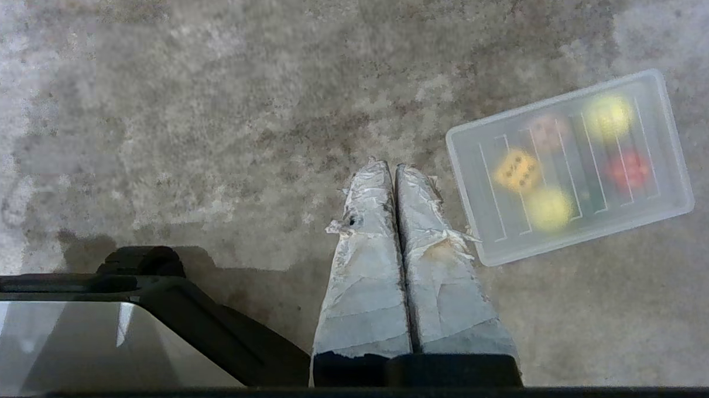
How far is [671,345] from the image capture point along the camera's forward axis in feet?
1.85

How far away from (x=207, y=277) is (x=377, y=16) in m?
0.47

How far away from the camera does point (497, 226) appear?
511mm

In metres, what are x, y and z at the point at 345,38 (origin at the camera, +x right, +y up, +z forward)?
(-0.014, 0.234, 0.550)

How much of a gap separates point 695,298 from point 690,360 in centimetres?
9.7

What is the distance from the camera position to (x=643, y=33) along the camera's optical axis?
523mm

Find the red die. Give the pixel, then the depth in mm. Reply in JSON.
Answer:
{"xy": [628, 168], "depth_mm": 482}

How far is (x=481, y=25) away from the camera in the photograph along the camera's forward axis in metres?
0.54

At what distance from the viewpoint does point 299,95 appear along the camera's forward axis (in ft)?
1.84

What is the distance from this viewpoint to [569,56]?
531 millimetres

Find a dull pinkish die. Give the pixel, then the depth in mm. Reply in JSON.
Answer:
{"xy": [547, 130], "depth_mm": 486}

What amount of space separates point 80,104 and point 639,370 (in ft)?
3.14

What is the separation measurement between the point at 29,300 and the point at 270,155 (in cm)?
32.4

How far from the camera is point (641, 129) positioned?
1.542ft

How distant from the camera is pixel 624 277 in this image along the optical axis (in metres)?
0.56

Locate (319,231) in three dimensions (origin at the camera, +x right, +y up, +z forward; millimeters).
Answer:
(-53, -50, 577)

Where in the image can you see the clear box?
(569, 165)
